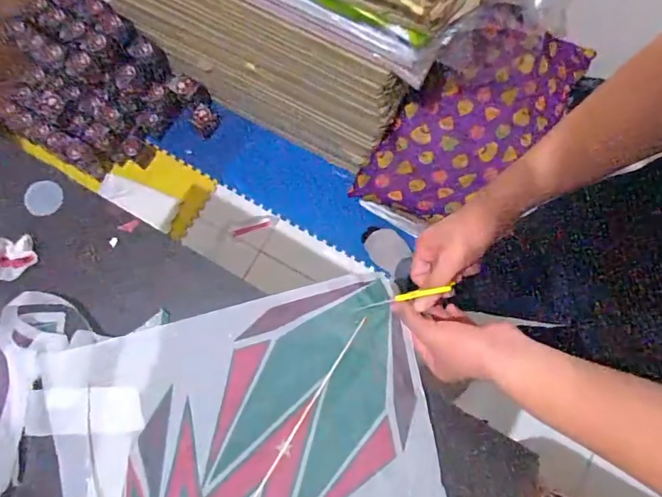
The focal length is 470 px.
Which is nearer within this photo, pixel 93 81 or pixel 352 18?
pixel 352 18

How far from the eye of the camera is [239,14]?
94.2 cm

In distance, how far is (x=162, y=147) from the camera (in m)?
1.359

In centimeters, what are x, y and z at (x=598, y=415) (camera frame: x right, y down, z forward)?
(20.7, 12.9, 36.8)

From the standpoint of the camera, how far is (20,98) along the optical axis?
1.218 metres

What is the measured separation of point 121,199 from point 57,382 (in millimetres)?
904

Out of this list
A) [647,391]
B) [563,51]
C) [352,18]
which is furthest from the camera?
[563,51]

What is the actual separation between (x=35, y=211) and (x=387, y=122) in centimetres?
71.8

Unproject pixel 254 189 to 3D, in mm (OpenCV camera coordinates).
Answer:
(-217, -167, 1347)

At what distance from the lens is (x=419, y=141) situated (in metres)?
1.088

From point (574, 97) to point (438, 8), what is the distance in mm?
604

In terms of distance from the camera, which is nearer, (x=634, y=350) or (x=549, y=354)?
(x=634, y=350)

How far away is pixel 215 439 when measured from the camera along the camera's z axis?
1.702 feet

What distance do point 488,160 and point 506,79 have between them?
17.6 centimetres

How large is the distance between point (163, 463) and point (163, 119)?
3.457ft

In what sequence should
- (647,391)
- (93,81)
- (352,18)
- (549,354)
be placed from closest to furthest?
(647,391)
(549,354)
(352,18)
(93,81)

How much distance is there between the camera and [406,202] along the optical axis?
3.758 feet

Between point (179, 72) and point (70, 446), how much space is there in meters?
1.048

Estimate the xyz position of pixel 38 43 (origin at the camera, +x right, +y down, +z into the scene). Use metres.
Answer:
(-0.718, -0.502, 1.164)

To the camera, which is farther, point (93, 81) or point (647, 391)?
point (93, 81)

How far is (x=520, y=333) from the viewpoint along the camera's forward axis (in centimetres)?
45.4

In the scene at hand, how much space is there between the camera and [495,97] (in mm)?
1047

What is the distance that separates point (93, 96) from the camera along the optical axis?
125.9 cm
